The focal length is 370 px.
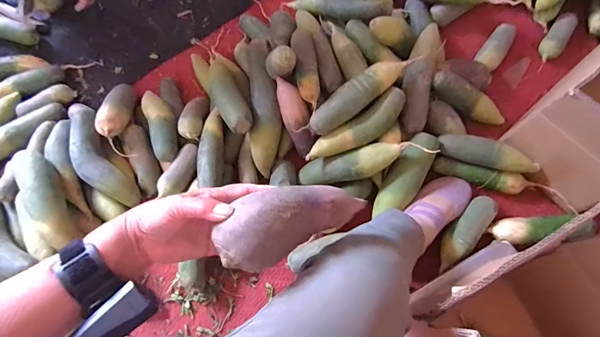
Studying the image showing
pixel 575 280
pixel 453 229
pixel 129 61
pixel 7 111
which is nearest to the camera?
pixel 575 280

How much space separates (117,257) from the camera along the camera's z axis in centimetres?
34.6

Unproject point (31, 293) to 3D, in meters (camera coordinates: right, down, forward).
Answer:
(-0.226, 0.105, 0.311)

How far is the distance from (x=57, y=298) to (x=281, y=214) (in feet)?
0.673

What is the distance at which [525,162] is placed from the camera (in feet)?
2.354

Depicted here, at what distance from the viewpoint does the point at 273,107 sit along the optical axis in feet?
2.394

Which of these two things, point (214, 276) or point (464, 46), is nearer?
point (214, 276)

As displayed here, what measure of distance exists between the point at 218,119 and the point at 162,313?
397 millimetres

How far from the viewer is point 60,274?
0.321m

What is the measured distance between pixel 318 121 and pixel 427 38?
0.286 m

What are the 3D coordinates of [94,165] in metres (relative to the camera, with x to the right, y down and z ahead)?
(-0.391, -0.005, 0.703)

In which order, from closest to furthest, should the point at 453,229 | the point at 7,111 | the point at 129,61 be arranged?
the point at 453,229
the point at 7,111
the point at 129,61

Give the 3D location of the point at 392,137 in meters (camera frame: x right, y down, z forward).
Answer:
(0.183, -0.061, 0.727)

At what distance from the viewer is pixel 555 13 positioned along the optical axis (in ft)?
2.818

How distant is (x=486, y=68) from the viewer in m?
0.827

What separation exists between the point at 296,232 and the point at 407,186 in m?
0.429

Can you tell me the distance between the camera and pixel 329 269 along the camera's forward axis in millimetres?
330

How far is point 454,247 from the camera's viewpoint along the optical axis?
69.3 centimetres

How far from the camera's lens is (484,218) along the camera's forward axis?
714mm

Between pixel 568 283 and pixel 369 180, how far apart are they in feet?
1.194

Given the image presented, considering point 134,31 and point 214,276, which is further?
point 134,31

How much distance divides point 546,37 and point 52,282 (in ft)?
3.423

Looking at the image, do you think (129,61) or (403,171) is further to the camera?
(129,61)
